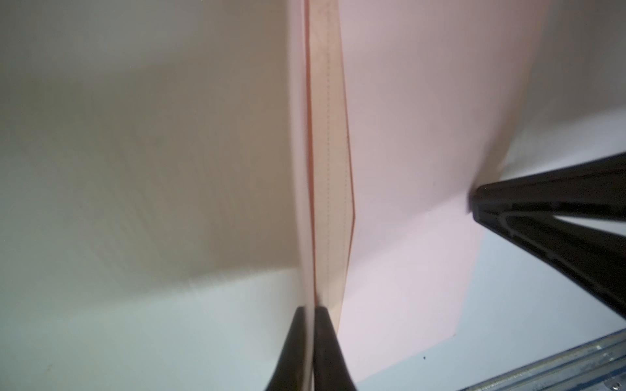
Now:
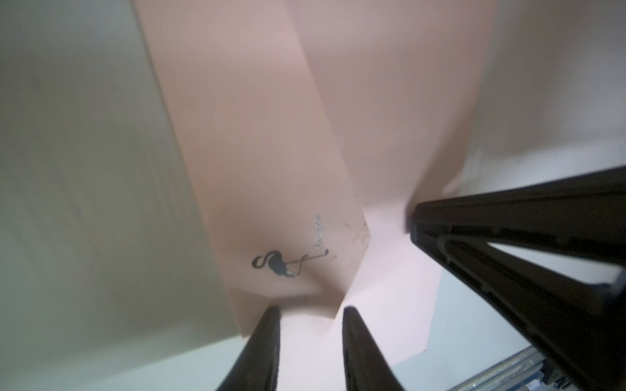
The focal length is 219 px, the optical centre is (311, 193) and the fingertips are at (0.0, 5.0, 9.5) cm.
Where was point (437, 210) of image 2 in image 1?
[497, 191]
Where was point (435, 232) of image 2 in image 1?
[496, 210]
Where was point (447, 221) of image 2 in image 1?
[507, 200]
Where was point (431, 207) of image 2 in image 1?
[490, 189]
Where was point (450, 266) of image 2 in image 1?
[514, 238]
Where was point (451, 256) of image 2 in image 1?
[514, 230]
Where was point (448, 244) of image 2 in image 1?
[511, 220]
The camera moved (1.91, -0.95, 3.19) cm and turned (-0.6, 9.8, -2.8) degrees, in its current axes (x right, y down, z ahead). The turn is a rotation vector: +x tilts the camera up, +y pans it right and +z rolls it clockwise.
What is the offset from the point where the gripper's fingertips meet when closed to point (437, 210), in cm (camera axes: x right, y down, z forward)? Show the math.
In image 1: (497, 191)
Lens distortion: small, but non-square pixels can throw off triangulation
Depth by eye ≈ 9.1 cm
Right of the camera = (x - centre x) · depth / focal length = (437 - 311) · 9.1 / 219 = 5.2 cm
Down from the camera = (y - centre y) · depth / focal length = (210 - 193) · 9.1 / 219 = 0.7 cm
Offset = (right, down, depth) - fingertips = (5.2, 0.7, 9.1) - (0.0, 5.0, 9.5) = (5.2, -4.3, -0.4) cm
Is that point where the fingertips would close? no
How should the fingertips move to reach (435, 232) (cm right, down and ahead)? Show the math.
In image 1: (496, 210)
Lens distortion: small, but non-square pixels can throw off triangulation
Depth by eye ≈ 9.5 cm
Right of the camera = (x - centre x) · depth / focal length = (435 - 311) · 9.5 / 219 = 5.4 cm
Down from the camera = (y - centre y) · depth / focal length = (232 - 193) · 9.5 / 219 = 1.7 cm
Offset = (right, down, depth) - fingertips = (5.4, 1.7, 9.5) - (0.0, 5.0, 9.5) = (5.4, -3.3, 0.0) cm
Is that point where the fingertips would close? no
